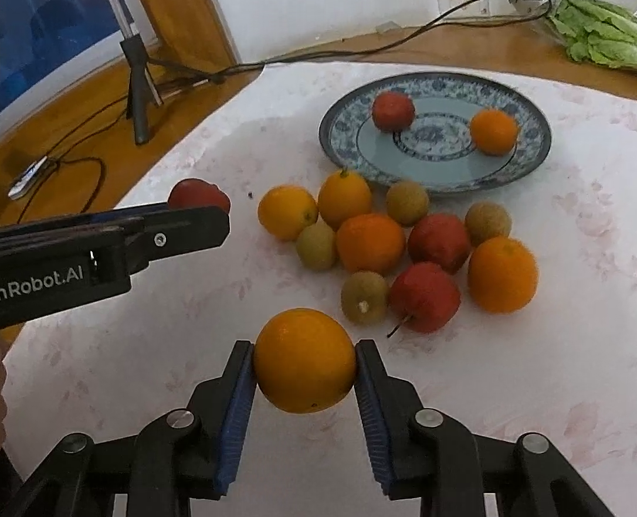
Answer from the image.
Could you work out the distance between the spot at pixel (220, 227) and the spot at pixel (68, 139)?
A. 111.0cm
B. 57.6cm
B
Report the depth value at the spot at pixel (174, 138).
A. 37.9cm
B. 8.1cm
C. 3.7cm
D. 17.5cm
A
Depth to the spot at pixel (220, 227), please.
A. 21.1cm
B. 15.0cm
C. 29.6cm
B
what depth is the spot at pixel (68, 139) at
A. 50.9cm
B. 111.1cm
A
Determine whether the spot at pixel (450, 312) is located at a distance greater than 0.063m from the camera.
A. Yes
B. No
A
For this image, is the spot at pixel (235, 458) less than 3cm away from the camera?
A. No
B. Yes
A
